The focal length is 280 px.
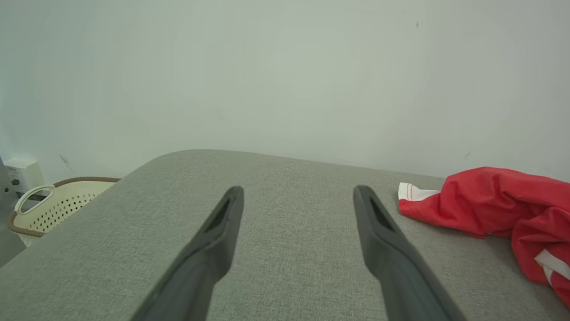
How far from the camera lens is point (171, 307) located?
0.205 feet

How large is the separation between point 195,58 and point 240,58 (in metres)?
0.097

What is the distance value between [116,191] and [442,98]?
593 millimetres

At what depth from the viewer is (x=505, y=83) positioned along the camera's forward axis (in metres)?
0.517

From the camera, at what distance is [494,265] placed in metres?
0.254

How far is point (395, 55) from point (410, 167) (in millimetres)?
242

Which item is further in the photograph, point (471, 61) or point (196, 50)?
point (196, 50)

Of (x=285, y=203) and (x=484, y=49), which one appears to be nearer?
(x=285, y=203)

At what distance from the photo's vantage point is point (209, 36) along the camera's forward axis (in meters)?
0.568

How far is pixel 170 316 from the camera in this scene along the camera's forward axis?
61 mm

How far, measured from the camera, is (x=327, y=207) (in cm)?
32.8

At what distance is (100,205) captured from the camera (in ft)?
1.120

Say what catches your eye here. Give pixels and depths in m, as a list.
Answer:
- garment (556, 226): 0.222 m

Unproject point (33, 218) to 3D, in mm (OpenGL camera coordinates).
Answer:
(-598, -138, -648)

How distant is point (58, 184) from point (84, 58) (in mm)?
333

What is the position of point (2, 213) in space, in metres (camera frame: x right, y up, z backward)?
(-0.749, -0.141, -0.716)

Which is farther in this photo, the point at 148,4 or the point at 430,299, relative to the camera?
the point at 148,4

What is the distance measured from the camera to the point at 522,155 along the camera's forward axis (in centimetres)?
56.4
